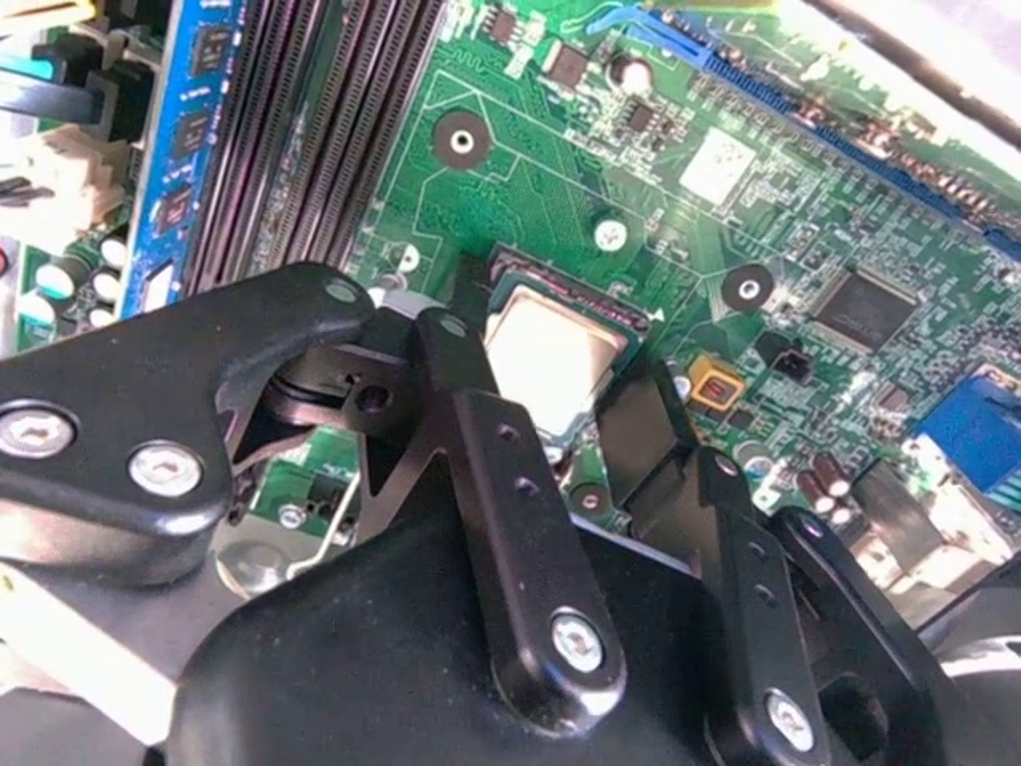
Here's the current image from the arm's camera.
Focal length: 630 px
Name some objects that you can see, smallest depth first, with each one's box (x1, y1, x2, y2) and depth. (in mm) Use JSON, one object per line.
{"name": "blue RAM module", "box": [118, 0, 244, 318], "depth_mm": 100}
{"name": "green motherboard", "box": [346, 0, 1021, 511], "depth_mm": 144}

